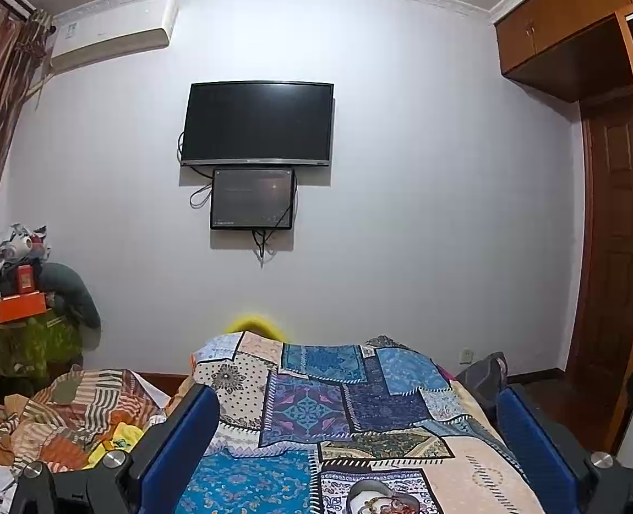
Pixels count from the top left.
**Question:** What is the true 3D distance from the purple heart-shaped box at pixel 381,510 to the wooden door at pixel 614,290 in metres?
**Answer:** The purple heart-shaped box at pixel 381,510 and the wooden door at pixel 614,290 sit about 2.01 metres from each other.

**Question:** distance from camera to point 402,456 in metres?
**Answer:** Point 402,456 has a depth from the camera of 0.49 metres.

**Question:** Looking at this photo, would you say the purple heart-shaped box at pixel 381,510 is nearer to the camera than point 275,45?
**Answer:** yes

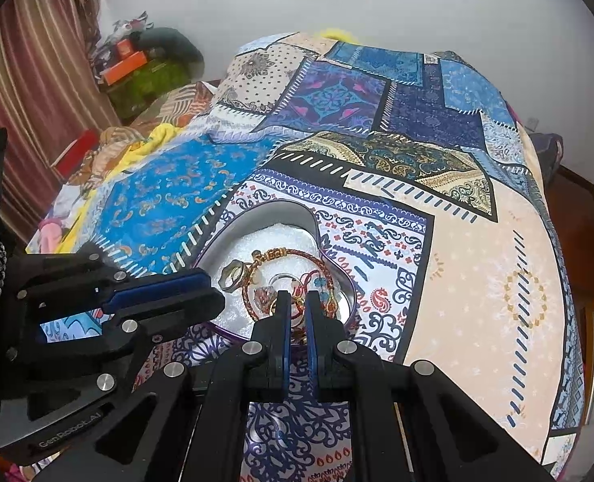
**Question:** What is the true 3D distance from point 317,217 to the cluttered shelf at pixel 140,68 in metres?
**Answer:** Point 317,217 and the cluttered shelf at pixel 140,68 sit about 1.58 metres from each other.

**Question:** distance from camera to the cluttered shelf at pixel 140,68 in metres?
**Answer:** The cluttered shelf at pixel 140,68 has a depth from the camera of 0.99 metres.

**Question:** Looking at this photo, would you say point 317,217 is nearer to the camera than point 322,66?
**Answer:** yes

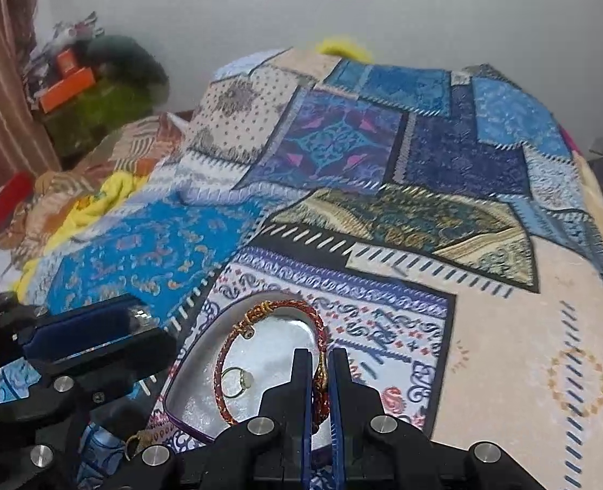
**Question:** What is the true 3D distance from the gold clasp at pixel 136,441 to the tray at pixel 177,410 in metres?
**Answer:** The gold clasp at pixel 136,441 and the tray at pixel 177,410 sit about 0.06 metres from each other.

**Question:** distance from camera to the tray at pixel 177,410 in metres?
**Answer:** The tray at pixel 177,410 has a depth from the camera of 0.15 metres.

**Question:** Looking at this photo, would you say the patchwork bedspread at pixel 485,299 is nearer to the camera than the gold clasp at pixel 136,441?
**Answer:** no

